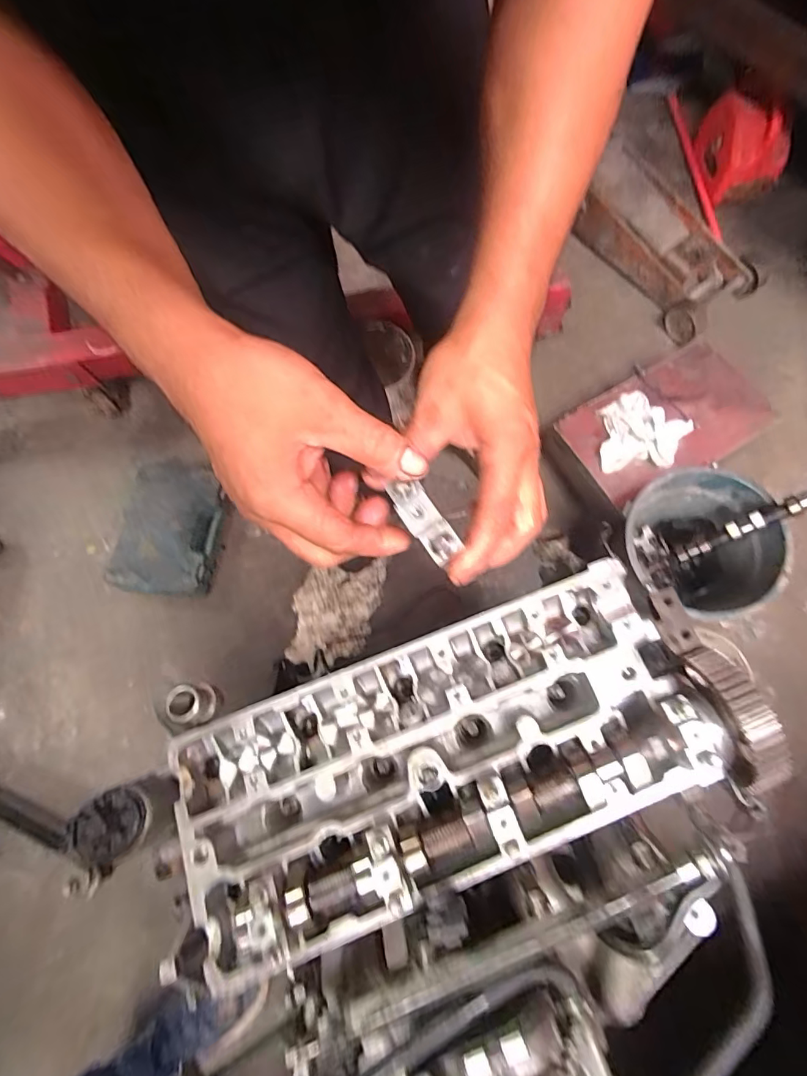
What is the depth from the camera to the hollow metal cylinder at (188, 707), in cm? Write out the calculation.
Edges: (164, 705), (218, 705)
True span across the view ≈ 4.7 cm
Span in the image = 218 - 164 = 54 px
Focal length ≈ 480 px
Distance = focal length · true span / span in the image = 480 · 4.7 / 54 = 41.8 cm
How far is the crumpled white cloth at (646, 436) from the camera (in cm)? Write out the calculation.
Edges: (603, 427), (694, 427)
True span across the view ≈ 18.1 cm
Span in the image = 694 - 603 = 91 px
Distance = focal length · true span / span in the image = 480 · 18.1 / 91 = 95.5 cm
